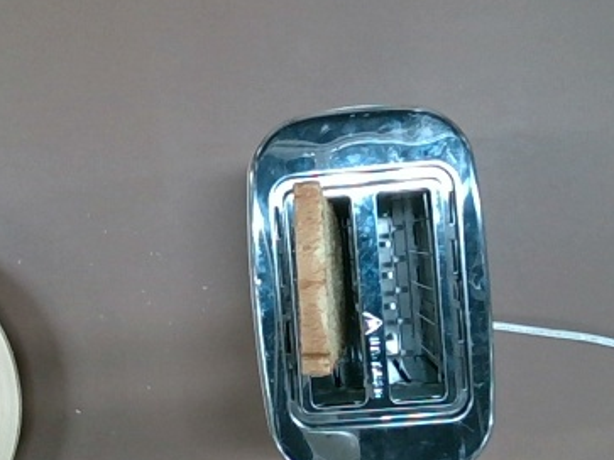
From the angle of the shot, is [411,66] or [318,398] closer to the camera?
[318,398]

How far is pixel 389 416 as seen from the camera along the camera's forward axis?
42.9 centimetres

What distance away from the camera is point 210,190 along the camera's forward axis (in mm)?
613

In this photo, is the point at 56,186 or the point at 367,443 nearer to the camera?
the point at 367,443

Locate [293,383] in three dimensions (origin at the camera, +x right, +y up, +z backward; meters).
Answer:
(-0.009, -0.102, -0.433)

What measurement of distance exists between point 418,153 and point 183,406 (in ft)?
1.119

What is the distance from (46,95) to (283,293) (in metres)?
0.342

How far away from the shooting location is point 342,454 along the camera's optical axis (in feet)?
1.408

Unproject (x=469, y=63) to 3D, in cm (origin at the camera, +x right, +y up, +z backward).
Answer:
(14.8, 15.2, -61.3)

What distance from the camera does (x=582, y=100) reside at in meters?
0.612

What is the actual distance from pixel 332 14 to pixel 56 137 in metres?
0.285

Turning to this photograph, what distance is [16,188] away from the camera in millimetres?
616

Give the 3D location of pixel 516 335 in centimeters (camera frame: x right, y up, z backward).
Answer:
(19.2, -9.7, -60.9)

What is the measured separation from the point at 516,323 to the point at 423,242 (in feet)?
0.678

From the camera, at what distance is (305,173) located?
0.430 m

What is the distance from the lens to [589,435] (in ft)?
1.992

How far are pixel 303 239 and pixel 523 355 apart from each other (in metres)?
0.305

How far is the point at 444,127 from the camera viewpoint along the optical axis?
43.1 cm

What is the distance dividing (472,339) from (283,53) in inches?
12.78

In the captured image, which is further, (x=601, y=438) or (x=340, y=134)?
(x=601, y=438)

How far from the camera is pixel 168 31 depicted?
616mm
